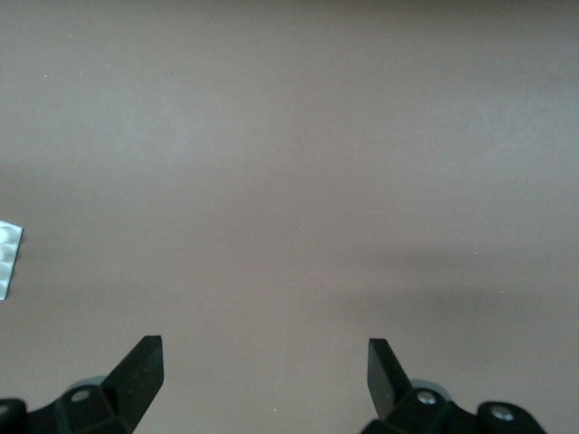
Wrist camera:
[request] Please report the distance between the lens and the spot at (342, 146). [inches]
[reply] 21.3in
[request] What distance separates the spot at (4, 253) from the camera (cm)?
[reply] 55.3cm
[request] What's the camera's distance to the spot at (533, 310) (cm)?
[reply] 56.7cm
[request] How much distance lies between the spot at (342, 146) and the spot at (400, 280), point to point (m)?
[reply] 0.235m
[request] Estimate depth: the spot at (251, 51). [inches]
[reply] 20.6in
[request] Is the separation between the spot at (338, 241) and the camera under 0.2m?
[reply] no
